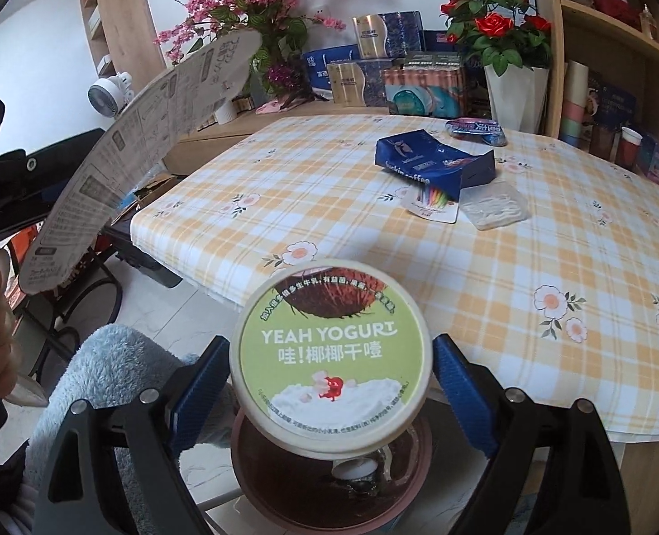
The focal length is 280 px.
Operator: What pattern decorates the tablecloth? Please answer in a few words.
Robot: Yellow and white checks with flowers
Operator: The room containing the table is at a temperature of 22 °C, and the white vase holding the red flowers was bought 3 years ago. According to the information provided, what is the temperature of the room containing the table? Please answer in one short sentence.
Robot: The temperature of the room is 22 °C.
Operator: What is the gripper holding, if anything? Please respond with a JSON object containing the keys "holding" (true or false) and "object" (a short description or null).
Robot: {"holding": true, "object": "round yogurt tub with a green label"}
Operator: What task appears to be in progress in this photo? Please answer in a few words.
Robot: Discarding an item into a bin
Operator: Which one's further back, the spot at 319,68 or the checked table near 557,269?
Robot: The spot at 319,68
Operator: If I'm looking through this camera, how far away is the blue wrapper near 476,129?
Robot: 44.6 centimeters
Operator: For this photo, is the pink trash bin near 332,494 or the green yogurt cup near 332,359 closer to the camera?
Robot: The green yogurt cup
